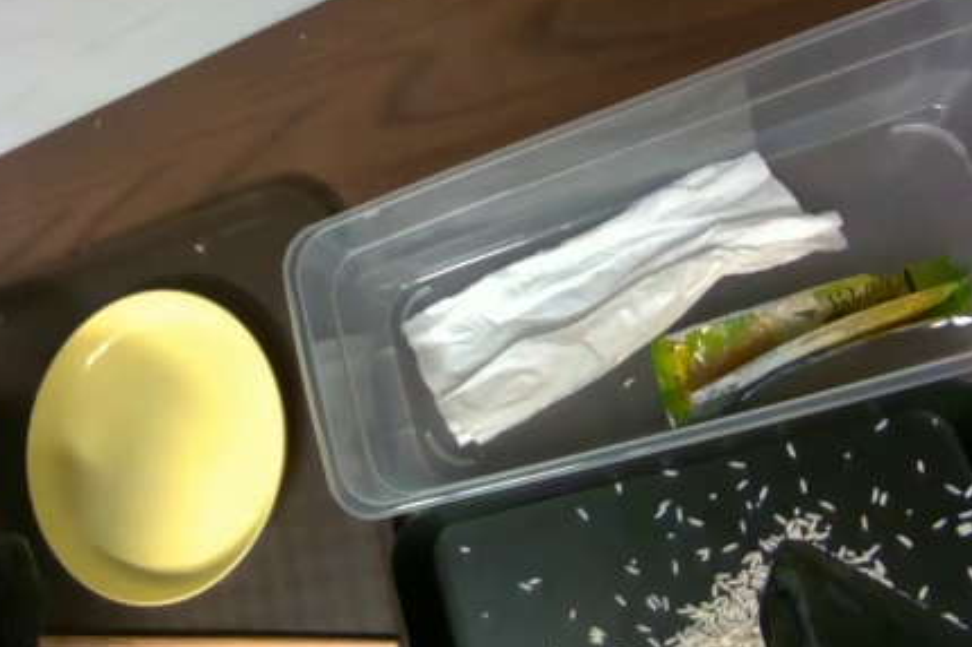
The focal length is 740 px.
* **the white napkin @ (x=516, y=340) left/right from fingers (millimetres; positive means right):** 62
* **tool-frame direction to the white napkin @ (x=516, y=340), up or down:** down
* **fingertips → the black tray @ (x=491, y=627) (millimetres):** 306
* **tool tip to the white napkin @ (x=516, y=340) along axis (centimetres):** 27
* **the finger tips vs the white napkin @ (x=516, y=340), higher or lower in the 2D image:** lower
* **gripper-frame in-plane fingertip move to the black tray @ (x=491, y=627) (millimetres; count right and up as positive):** [50, -220]
